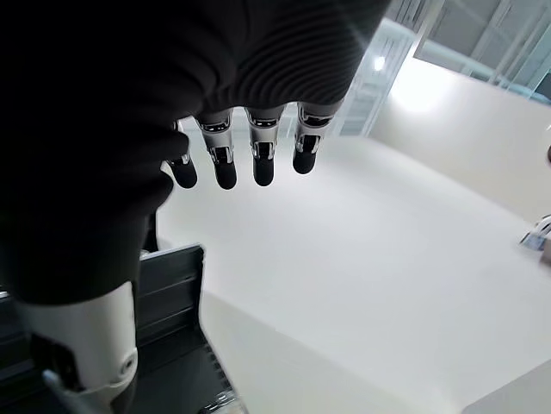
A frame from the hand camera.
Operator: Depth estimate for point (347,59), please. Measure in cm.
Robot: Roughly 7.1 cm.
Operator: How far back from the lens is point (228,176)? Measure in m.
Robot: Roughly 0.213 m.
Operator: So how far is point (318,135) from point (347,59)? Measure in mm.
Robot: Roughly 78 mm.
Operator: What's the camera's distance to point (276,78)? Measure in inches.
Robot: Roughly 3.5 in.
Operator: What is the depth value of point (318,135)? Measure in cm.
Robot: Roughly 14.8 cm.
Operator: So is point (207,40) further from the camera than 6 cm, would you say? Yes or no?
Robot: No.
